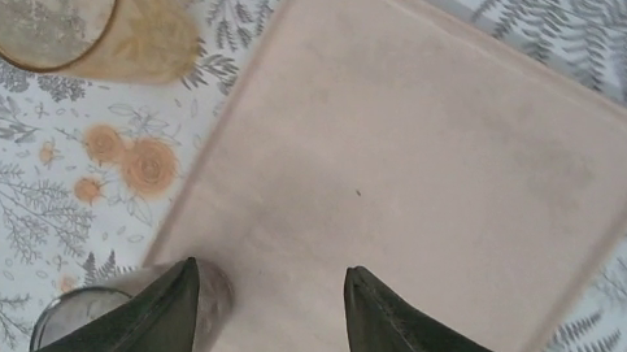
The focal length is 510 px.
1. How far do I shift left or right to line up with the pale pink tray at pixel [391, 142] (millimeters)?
right: 80 mm
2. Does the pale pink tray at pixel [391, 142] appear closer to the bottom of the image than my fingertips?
no
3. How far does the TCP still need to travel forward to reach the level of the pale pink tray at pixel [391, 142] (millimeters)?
181 mm
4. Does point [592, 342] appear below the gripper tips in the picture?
yes
